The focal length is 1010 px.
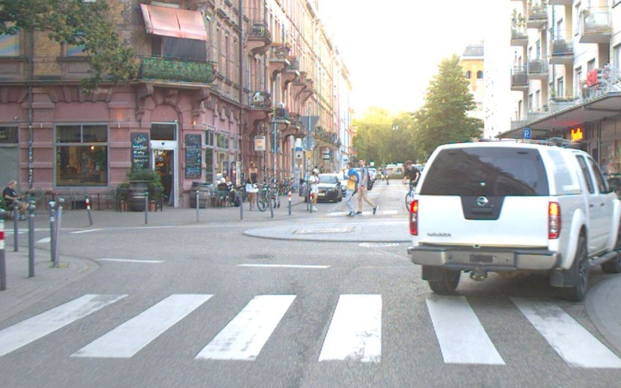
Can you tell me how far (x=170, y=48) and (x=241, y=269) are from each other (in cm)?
2413

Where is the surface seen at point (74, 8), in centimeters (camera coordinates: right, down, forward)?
(-761, -575, 3345)

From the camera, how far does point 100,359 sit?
8106 mm

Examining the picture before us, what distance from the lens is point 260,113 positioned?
52041 millimetres

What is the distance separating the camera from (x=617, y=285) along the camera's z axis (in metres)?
12.9

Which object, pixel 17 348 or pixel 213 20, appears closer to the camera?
pixel 17 348

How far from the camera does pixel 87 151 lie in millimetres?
42998

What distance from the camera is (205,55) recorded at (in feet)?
126

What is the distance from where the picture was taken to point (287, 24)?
238 feet

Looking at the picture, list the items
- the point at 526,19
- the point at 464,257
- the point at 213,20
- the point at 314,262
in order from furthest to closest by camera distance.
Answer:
the point at 526,19 > the point at 213,20 > the point at 314,262 > the point at 464,257

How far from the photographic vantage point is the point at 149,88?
37.2 m

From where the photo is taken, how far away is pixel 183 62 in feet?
125

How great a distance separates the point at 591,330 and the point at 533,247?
1361 millimetres

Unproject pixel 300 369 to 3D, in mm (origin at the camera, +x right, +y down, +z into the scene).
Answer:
(-74, 1269, 7712)

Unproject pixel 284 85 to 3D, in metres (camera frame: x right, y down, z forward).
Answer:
(-1.74, -7.03, 68.82)

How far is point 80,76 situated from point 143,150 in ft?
11.2

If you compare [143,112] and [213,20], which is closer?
[143,112]

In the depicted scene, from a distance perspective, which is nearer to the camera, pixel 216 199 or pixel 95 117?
pixel 95 117

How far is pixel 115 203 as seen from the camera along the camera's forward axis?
124ft

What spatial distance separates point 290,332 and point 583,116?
34703 millimetres

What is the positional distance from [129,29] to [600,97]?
56.2 feet

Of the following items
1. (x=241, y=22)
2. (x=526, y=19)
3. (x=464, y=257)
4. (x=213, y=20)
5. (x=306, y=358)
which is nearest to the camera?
(x=306, y=358)

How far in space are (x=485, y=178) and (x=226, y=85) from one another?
116ft
